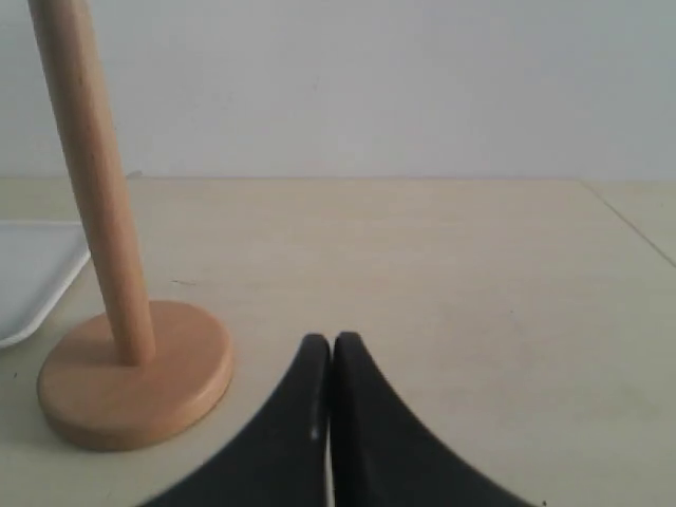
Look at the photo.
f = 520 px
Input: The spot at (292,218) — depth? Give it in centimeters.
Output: Its depth is about 59.7 centimeters.
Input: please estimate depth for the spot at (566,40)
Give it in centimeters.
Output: Looks like 60.4 centimeters.
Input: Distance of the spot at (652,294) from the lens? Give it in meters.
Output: The camera is 0.478 meters from the spot at (652,294).
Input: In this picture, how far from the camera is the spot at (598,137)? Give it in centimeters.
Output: It's roughly 66.8 centimeters from the lens.
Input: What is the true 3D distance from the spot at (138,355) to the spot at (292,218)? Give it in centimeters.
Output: Roughly 27.6 centimeters in a straight line.
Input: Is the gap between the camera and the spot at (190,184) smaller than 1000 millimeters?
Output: yes
